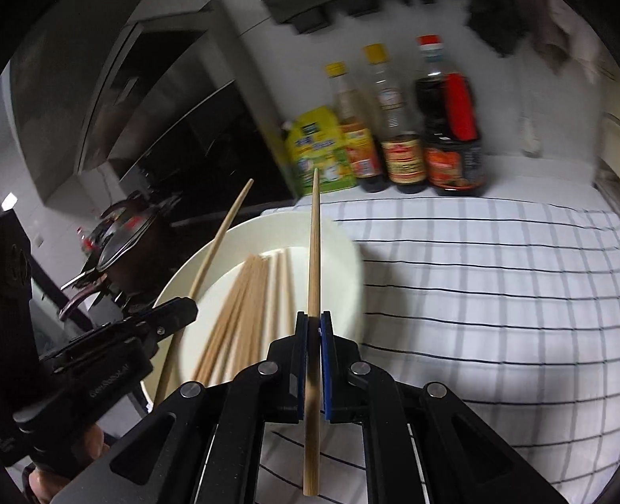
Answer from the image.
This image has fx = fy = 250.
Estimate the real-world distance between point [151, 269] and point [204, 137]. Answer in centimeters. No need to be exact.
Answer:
32 centimeters
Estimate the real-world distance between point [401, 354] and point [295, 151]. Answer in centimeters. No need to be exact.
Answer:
44 centimeters
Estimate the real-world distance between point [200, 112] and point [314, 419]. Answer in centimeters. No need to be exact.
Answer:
57 centimeters
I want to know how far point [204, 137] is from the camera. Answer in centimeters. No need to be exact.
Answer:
49 centimeters
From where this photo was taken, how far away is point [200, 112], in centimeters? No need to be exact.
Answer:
44 centimeters
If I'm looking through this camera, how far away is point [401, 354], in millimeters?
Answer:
210 millimeters
